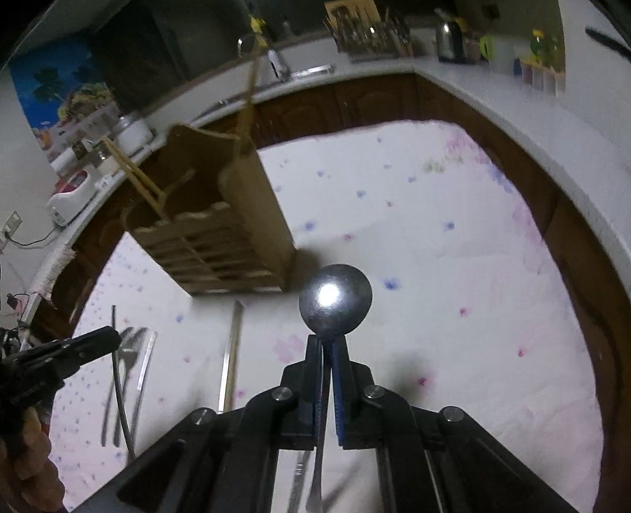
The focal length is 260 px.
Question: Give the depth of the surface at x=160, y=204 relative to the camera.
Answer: 197 millimetres.

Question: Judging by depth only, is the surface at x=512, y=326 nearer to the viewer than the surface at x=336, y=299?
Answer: No.

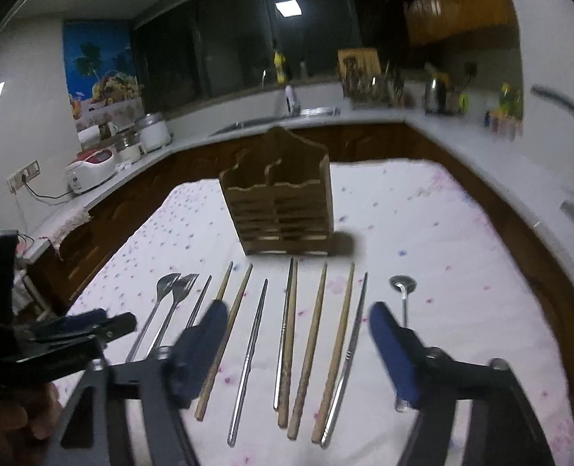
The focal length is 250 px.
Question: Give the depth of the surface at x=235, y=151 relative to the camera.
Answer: 1376 millimetres.

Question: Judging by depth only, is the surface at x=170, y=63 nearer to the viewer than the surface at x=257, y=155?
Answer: No.

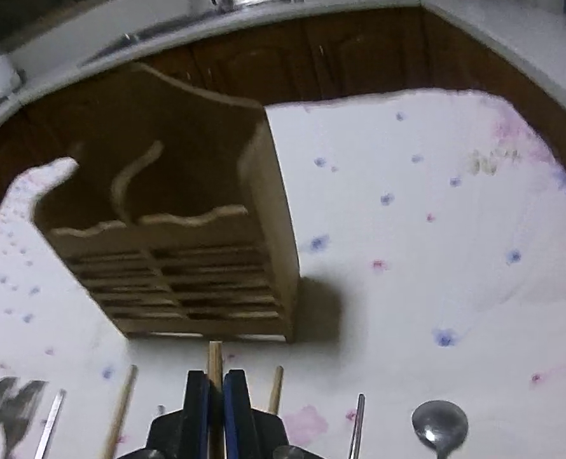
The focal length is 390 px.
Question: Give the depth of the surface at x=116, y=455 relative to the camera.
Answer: 212 millimetres.

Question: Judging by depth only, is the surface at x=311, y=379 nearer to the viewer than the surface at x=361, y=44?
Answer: Yes.

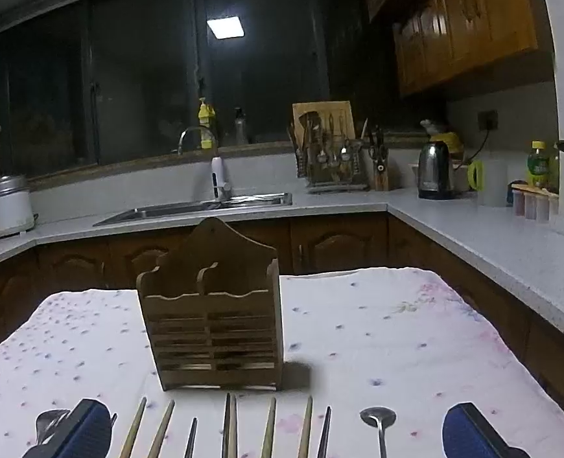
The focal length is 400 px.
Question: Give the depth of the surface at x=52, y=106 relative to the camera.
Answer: 2047 millimetres.

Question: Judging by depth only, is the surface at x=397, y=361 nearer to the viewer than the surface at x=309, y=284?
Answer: Yes.

